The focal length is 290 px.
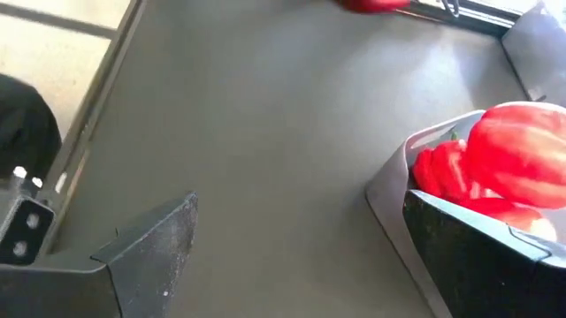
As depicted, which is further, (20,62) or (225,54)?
(20,62)

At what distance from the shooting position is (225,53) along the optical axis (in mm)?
345

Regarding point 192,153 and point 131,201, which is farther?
point 192,153

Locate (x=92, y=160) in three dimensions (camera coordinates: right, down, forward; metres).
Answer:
(-0.166, 0.001, 0.249)

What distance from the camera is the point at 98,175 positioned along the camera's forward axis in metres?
0.244

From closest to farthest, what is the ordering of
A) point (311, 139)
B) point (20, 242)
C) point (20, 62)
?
1. point (20, 242)
2. point (311, 139)
3. point (20, 62)

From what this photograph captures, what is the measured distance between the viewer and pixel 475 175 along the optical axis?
0.795ft

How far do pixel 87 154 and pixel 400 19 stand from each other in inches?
19.02

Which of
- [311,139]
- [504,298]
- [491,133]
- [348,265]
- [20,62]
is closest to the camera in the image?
[504,298]

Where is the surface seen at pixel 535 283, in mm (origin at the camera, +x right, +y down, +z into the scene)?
(53, 26, 60)

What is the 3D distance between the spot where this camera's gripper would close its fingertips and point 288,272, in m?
0.155

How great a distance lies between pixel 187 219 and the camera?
0.095 meters

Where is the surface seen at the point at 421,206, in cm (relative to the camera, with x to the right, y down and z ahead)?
(4.7, 1.6, 9.7)

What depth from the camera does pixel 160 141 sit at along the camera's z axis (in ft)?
0.890

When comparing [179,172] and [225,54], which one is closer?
[179,172]

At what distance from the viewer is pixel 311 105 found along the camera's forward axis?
1.107 feet

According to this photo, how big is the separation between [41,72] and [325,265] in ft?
4.569

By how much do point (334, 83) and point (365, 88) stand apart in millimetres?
43

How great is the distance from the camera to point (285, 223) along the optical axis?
26.2cm

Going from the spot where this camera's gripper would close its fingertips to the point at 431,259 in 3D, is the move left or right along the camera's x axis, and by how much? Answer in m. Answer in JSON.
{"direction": "right", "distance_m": 0.037}

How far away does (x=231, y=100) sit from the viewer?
1.030 ft

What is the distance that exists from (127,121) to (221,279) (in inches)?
6.77

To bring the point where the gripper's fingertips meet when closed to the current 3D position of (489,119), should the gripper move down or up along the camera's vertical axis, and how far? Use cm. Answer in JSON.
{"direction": "up", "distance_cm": 5.0}

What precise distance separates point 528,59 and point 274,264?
515 millimetres

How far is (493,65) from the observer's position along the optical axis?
475 millimetres

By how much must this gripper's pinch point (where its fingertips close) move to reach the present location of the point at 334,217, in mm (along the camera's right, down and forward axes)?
(39, 38, 168)

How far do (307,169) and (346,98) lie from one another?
118mm
